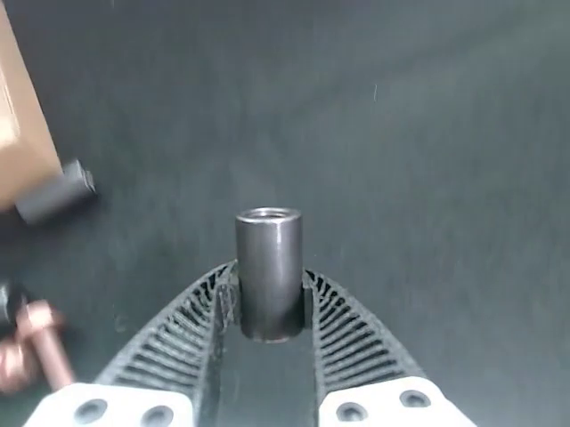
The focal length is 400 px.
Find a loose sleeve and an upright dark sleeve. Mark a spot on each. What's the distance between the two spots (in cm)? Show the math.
Loose sleeve: at (53, 197), depth ≈ 22.0 cm
Upright dark sleeve: at (267, 268), depth ≈ 11.5 cm
Difference in the image plane ≈ 12.6 cm
Depth difference = 22.0 - 11.5 = 10.5 cm
Total distance = √(difference in the image plane² + depth difference²) = √(12.6² + 10.5²) = 16.4 cm
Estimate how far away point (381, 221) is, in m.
0.213
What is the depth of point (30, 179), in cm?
21.3
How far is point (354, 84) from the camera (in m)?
0.256
